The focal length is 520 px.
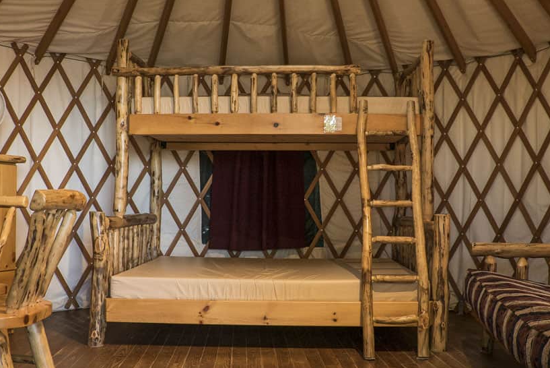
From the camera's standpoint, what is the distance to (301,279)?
283 centimetres

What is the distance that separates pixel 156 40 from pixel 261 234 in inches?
67.0

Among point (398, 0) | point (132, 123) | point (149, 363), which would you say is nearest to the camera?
point (149, 363)

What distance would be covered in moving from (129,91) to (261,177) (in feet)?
4.30

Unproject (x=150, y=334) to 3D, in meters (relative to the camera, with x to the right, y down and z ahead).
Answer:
(-0.76, 0.92, 3.15)

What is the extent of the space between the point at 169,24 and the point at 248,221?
5.32ft

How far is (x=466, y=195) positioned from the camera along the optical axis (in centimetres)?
402

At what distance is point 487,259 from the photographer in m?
2.79

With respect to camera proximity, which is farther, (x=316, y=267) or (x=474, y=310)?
(x=316, y=267)

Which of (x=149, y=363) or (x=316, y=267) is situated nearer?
(x=149, y=363)

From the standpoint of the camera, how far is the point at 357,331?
10.8 feet

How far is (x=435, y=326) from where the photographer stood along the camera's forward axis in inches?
110

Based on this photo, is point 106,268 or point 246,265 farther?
point 246,265

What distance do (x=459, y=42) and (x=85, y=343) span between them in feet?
10.7

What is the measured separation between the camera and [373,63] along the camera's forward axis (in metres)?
4.24

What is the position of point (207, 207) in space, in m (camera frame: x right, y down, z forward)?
(-0.55, 0.19, 4.27)

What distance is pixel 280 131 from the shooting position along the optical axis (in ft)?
9.64

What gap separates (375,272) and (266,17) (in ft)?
6.73

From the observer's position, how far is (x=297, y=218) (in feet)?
13.7

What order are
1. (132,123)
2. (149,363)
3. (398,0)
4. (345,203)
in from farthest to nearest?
1. (345,203)
2. (398,0)
3. (132,123)
4. (149,363)

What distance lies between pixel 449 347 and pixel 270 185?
6.13 feet

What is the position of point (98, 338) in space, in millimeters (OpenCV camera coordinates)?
(-964, 845, 2817)

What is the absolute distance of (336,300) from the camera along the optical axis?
9.11 ft
